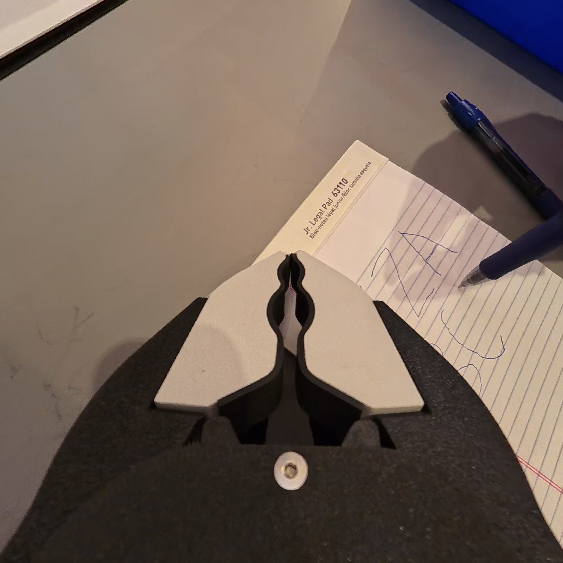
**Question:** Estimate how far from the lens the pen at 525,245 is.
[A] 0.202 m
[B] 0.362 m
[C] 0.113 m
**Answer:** C

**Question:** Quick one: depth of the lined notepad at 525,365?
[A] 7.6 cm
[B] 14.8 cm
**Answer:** B

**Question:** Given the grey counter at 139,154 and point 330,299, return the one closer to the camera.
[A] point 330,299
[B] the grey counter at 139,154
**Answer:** A

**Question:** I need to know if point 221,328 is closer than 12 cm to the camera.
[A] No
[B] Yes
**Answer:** B

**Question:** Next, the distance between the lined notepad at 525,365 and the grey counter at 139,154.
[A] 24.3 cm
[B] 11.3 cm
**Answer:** A

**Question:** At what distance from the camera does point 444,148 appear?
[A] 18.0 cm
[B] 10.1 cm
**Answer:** A

